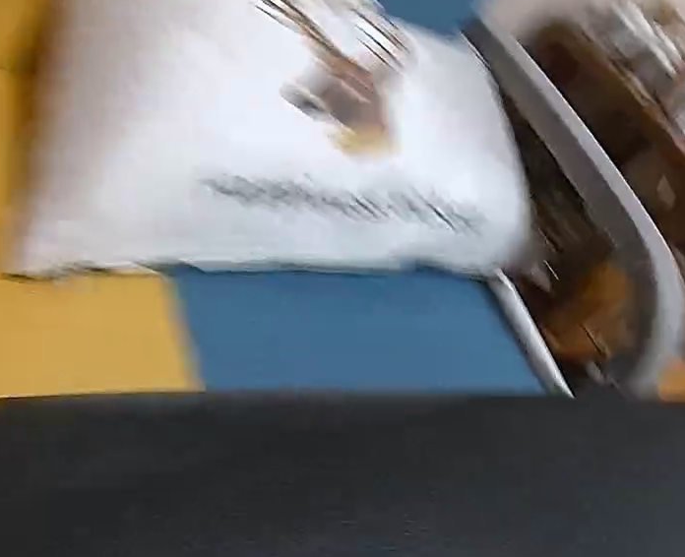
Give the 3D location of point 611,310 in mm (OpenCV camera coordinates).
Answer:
(473, 42, 1006)

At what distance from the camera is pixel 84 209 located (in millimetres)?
407

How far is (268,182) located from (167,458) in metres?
0.339

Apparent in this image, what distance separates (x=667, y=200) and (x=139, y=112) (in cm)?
84.9

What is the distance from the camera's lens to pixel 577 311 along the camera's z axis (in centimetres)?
100.8

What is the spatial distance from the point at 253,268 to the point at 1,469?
0.373 metres

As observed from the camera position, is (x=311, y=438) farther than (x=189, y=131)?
No

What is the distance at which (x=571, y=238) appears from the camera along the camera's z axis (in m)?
1.105

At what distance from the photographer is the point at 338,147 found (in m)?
0.505

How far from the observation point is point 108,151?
41.8 cm

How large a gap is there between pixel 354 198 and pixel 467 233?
13.6 cm

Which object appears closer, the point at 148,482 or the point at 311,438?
the point at 148,482

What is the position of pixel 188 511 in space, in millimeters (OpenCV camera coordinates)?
(-43, 58, 149)

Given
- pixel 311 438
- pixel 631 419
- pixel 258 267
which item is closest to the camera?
pixel 311 438

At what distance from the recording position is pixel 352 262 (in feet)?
1.793

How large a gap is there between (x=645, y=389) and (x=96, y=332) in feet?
1.591

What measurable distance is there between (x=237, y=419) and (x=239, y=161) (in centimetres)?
31.4

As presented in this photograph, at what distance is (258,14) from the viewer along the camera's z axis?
0.495 meters

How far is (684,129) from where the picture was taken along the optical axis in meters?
0.976

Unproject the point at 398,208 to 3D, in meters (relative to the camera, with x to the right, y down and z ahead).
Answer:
(0.047, -0.064, 0.545)

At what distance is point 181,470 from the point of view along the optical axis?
158 millimetres

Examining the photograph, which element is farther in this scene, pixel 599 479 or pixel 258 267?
pixel 258 267

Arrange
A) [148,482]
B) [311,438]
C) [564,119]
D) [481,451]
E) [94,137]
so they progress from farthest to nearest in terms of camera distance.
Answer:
1. [564,119]
2. [94,137]
3. [481,451]
4. [311,438]
5. [148,482]
